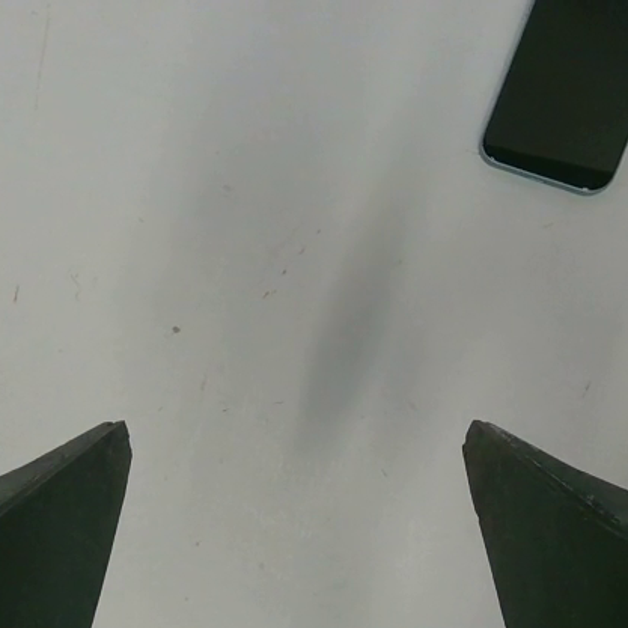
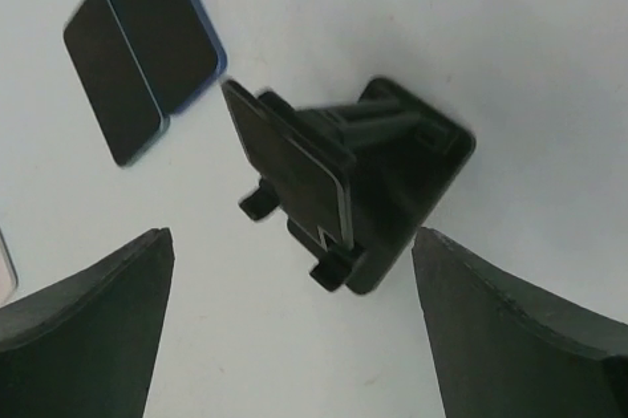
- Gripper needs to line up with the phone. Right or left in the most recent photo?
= left
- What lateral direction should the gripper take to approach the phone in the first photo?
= right
